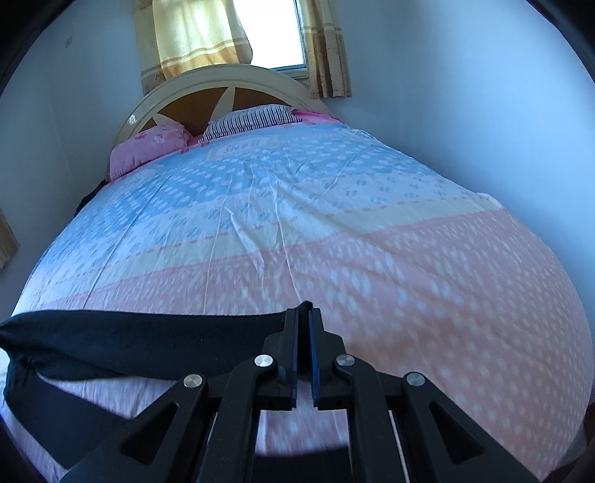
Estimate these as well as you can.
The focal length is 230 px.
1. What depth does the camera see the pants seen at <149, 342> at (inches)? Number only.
6.7
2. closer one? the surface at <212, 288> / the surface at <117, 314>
surface at <117, 314>
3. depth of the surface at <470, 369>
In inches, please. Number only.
5.9
